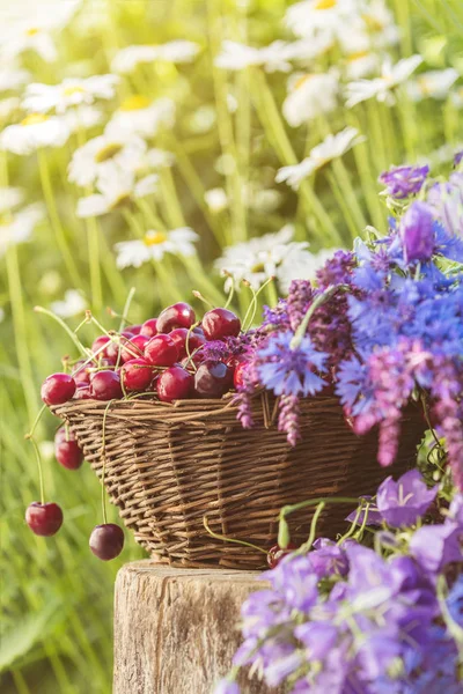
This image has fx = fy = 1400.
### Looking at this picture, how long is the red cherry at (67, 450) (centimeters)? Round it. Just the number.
3

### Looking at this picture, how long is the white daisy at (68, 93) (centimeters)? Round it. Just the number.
8

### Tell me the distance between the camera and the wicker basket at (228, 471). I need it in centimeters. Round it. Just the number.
81

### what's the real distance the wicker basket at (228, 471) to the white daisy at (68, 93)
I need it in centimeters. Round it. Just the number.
49

